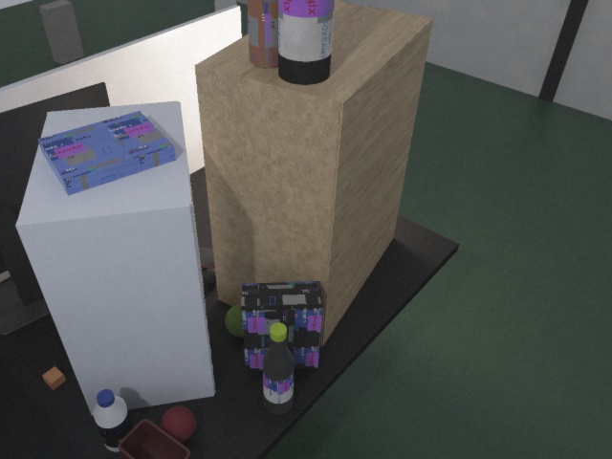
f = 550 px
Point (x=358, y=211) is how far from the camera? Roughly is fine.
Approximately 1130 mm
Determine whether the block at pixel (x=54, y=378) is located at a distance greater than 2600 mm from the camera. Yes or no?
No
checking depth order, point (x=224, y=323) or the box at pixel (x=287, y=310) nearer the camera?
The box at pixel (x=287, y=310)
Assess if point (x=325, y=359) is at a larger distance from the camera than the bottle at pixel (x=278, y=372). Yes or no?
Yes
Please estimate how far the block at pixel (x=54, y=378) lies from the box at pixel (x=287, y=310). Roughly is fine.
Approximately 518 mm
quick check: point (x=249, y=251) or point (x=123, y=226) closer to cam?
Point (x=123, y=226)
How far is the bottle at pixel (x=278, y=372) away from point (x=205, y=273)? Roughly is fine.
Approximately 427 mm
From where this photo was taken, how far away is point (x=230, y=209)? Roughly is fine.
Approximately 1120 mm
